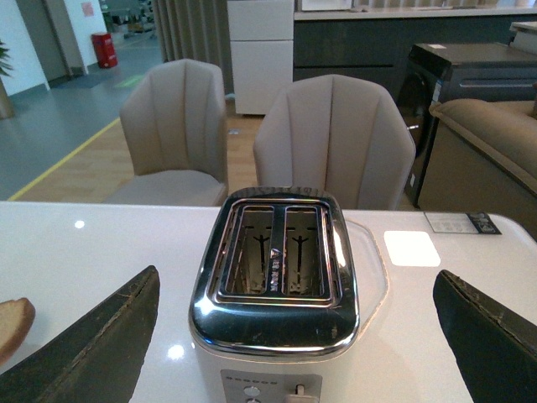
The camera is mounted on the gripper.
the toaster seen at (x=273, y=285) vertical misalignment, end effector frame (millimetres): down 153
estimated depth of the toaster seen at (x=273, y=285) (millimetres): 314
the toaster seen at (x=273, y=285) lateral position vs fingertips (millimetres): left 4
